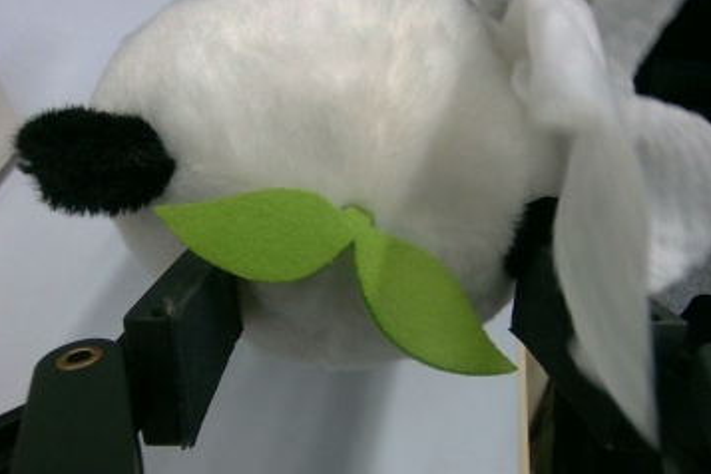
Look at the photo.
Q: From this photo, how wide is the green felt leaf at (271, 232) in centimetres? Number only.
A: 1.4
